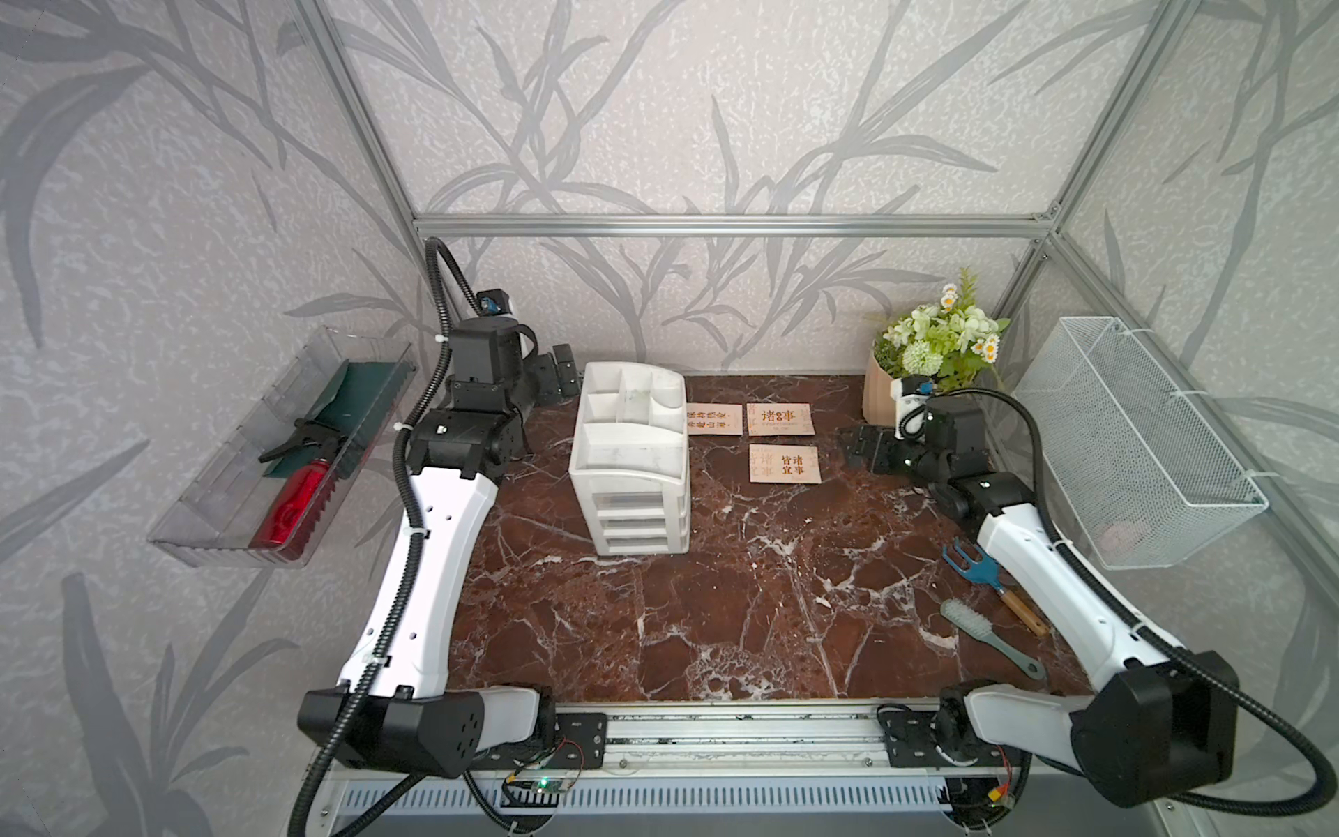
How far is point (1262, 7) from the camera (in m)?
0.63
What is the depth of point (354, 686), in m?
0.38
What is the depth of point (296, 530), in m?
0.56
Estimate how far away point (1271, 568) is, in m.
0.62
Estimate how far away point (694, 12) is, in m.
0.73
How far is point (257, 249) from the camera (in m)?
0.66
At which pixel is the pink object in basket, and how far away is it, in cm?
(1110, 539), 73.2 cm
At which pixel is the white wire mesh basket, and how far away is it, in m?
(1160, 491), 0.618 m
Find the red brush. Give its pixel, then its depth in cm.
(296, 515), 59.1 cm
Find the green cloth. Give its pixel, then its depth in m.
(355, 403), 0.752 m
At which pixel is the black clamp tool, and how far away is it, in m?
(330, 440), 0.667 m
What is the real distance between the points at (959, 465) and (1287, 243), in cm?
45.8
